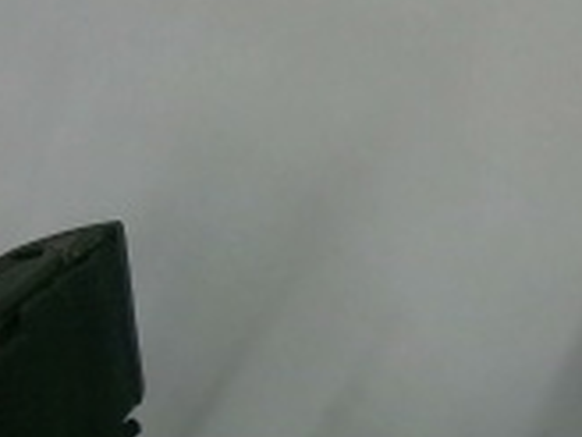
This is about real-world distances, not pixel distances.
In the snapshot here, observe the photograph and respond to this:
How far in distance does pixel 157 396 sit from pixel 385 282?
1.83 inches

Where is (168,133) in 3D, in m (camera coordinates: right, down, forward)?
(-0.025, -0.018, 0.170)

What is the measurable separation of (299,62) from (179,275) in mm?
57

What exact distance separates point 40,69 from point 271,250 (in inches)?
2.59

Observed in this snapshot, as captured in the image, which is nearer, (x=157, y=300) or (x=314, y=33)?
(x=157, y=300)

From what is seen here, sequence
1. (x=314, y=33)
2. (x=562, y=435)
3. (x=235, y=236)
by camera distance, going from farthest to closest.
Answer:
1. (x=314, y=33)
2. (x=235, y=236)
3. (x=562, y=435)

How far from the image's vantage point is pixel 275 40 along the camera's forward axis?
181 millimetres

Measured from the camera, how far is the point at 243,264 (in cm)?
15.5

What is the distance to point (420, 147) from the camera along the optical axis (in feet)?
0.55

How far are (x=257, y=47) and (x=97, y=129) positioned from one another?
39mm

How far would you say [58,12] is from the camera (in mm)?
186

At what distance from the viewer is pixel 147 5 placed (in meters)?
0.19

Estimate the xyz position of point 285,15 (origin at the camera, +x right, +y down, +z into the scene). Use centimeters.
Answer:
(-0.1, -4.7, 18.5)

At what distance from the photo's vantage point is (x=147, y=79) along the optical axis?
0.579 ft

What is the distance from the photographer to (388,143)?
0.17 m

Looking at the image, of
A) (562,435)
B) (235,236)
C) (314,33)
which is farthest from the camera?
(314,33)

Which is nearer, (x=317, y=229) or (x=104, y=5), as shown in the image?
(x=317, y=229)

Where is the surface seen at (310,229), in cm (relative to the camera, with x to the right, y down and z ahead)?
(0.4, 0.2, 15.8)

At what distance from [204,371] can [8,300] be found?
0.235ft

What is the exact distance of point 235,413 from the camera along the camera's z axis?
141 millimetres

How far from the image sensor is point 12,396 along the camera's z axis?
75mm

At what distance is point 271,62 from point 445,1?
0.151ft

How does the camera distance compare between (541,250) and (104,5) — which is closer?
(541,250)
